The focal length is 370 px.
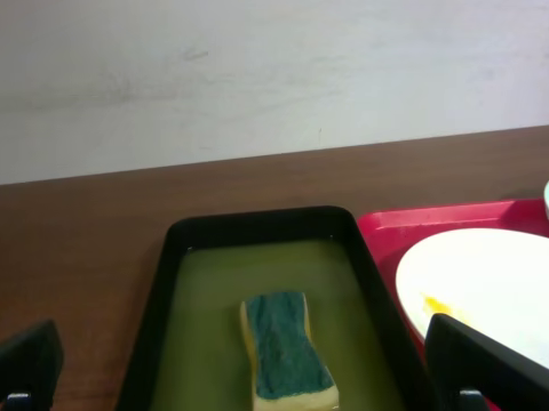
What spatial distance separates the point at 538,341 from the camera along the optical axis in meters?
0.29

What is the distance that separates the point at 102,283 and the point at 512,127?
0.69m

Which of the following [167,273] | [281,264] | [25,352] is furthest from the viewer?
[281,264]

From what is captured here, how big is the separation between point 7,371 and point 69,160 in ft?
1.98

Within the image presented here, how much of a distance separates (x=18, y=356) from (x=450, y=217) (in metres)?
0.43

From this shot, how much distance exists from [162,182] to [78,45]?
0.754ft

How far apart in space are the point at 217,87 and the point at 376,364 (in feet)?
1.47

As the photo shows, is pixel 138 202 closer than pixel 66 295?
No

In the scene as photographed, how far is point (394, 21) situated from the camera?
550 millimetres

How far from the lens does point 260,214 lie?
39.3 cm

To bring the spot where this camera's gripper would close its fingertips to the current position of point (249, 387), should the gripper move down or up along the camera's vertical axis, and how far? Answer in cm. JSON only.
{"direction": "down", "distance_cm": 9.5}

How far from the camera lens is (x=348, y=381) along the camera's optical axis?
0.26 meters

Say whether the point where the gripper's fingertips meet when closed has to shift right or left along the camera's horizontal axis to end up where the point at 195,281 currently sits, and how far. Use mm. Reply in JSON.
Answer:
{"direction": "left", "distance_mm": 70}

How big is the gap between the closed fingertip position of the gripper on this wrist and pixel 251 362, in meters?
0.20

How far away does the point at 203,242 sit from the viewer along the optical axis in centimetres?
39.8

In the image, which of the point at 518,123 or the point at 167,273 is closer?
the point at 167,273

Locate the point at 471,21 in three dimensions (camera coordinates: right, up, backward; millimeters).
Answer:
(288, 271, -564)

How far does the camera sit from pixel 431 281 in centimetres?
34.1

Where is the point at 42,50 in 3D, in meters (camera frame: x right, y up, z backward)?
(-0.334, 0.224, -0.508)

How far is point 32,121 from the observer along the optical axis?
1.813ft

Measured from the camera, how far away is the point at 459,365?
84 mm

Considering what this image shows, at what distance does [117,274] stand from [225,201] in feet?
0.58

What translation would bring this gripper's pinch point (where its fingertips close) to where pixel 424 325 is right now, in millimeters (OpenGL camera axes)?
(123, -59, -198)

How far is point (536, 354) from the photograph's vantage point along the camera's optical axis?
27.7 cm

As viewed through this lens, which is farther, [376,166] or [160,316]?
[376,166]

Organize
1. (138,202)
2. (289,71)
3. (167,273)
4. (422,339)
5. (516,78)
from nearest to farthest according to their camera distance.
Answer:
(422,339) → (167,273) → (138,202) → (289,71) → (516,78)

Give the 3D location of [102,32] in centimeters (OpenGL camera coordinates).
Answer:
(-24.4, 24.6, -50.7)
